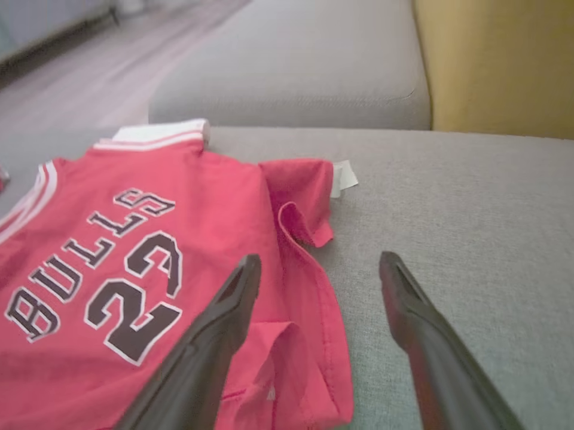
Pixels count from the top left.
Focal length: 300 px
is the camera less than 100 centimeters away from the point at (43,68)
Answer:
No
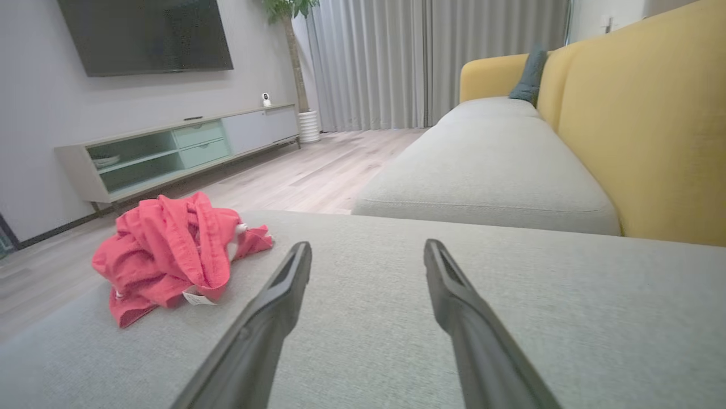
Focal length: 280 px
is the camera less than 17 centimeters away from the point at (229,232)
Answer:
No
